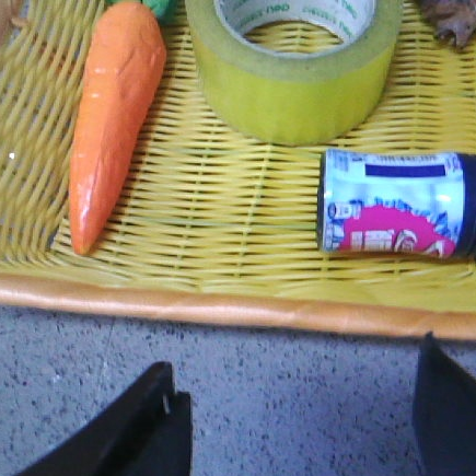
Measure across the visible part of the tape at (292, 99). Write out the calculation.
True size ≈ 9.8 cm
Edges: (199, 72), (387, 72)
Size in the image = 387 − 199 = 188 px
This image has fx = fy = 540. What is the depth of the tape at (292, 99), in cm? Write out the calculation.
Depth = focal length × true size ÷ size in the image = 540 × 9.8 ÷ 188 = 28.1 cm
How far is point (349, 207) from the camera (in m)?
0.232
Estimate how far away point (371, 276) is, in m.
0.265
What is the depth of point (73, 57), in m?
0.301
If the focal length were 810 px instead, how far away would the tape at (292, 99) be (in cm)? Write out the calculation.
Depth = focal length × true size ÷ size in the image = 810 × 9.8 ÷ 188 = 42.2 cm
